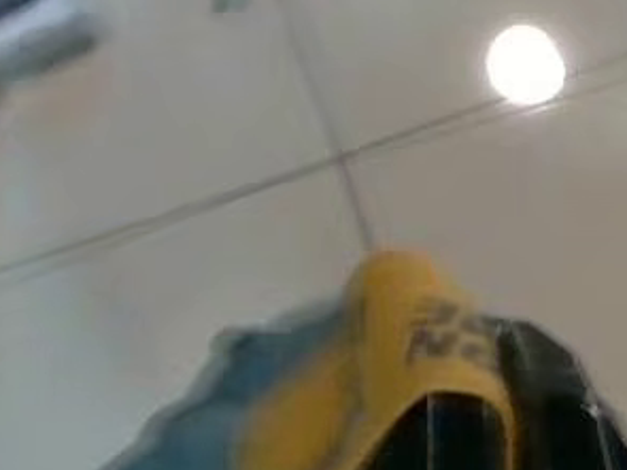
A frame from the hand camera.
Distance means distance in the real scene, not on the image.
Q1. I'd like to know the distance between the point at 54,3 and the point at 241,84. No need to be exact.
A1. 18 cm.

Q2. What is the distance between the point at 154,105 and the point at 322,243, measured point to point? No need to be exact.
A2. 21 cm.

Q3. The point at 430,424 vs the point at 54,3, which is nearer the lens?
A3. The point at 430,424.

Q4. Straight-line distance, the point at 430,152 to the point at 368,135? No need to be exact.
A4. 6 cm.

